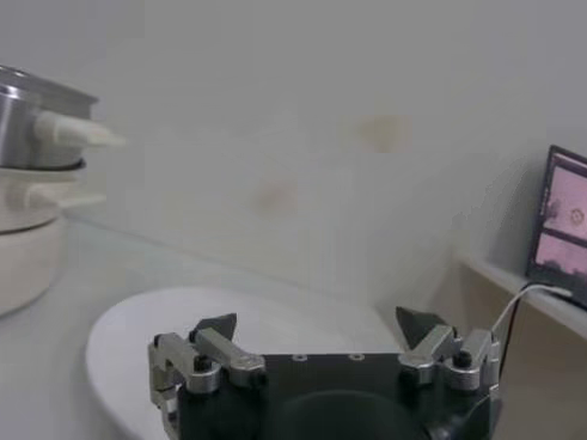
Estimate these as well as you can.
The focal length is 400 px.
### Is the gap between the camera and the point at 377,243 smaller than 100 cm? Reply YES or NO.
YES.

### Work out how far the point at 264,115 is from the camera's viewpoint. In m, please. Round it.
The point at 264,115 appears at a camera distance of 0.70 m.

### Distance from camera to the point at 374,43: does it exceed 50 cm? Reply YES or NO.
YES.

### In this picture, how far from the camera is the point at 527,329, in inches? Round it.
From the viewpoint of this photo, the point at 527,329 is 32 in away.

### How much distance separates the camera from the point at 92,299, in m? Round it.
The point at 92,299 appears at a camera distance of 0.46 m.

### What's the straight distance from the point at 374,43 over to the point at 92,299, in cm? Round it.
The straight-line distance between the point at 374,43 and the point at 92,299 is 60 cm.

